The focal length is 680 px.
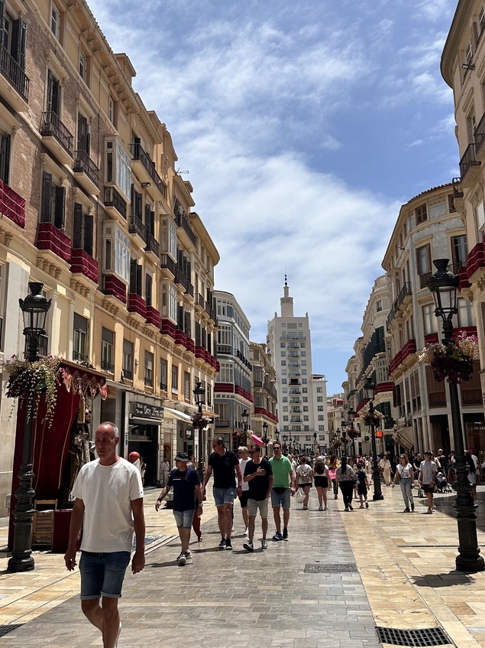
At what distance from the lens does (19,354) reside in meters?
18.5

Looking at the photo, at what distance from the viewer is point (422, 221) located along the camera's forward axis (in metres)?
44.0

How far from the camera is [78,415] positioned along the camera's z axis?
12.6 metres

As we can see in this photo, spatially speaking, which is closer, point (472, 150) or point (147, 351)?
point (472, 150)

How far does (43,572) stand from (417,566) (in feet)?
17.1

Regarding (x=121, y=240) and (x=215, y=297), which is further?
(x=215, y=297)

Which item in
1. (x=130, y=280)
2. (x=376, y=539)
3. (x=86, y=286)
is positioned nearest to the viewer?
(x=376, y=539)

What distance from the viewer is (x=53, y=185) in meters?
22.2

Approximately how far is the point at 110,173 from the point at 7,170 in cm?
893

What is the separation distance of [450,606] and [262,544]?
5.12 meters

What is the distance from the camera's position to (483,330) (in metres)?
25.0

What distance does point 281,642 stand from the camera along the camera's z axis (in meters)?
5.94

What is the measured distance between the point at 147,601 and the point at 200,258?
4159cm

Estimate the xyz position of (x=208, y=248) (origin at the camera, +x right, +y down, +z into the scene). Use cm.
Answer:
(-253, -568, 5103)

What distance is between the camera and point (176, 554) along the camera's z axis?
11.3 m

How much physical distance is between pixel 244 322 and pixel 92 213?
46.3 metres

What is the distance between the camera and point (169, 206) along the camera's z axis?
126 ft

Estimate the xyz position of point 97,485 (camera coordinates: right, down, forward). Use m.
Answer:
(-1.09, 1.21, 5.18)

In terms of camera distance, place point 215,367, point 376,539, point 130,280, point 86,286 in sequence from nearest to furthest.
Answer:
point 376,539
point 86,286
point 130,280
point 215,367

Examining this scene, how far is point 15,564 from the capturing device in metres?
9.63

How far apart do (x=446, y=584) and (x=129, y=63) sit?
28.6 meters

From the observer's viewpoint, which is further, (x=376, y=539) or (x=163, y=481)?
(x=163, y=481)

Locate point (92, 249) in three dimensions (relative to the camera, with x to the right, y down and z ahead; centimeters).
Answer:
(-562, -277, 2538)
